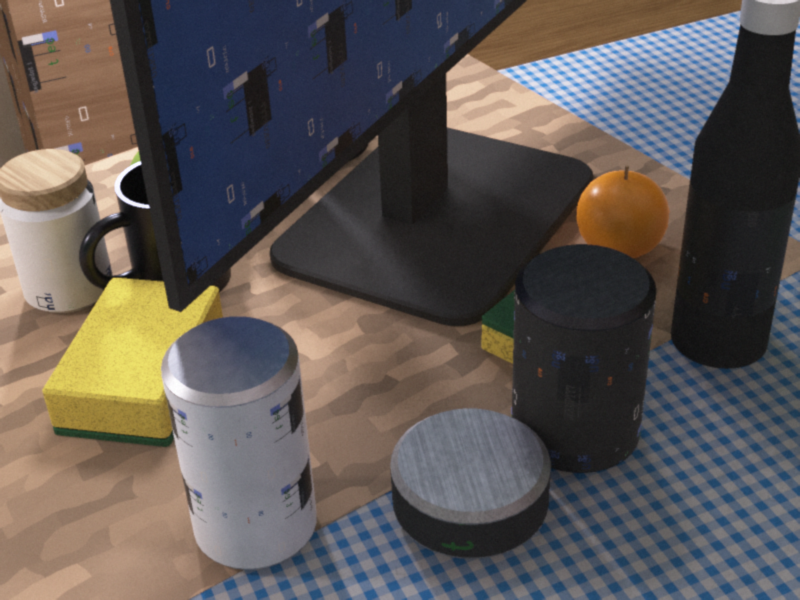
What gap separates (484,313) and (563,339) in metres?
0.169

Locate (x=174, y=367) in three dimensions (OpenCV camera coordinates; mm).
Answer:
(-107, 32, 577)

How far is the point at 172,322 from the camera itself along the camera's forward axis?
744mm

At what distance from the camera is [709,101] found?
101.6 centimetres

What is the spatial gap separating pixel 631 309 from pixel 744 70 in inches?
5.72

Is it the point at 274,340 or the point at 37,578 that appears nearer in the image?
the point at 274,340

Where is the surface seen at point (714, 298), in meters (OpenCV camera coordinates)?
(0.186, -0.001, 0.718)

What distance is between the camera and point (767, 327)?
0.739 metres

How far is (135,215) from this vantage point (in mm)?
777

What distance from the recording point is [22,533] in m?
0.660

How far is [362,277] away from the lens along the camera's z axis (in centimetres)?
81.8

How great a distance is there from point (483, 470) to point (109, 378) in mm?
227

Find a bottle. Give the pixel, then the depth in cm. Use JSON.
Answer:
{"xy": [741, 198], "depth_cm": 67.3}

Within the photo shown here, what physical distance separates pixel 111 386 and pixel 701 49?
64.9 cm

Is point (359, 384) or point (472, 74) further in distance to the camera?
point (472, 74)

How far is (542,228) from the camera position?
857 mm

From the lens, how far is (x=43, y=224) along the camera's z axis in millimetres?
765

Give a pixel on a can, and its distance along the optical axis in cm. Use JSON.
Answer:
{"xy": [470, 483], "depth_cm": 62.9}

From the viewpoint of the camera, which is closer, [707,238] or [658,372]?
[707,238]
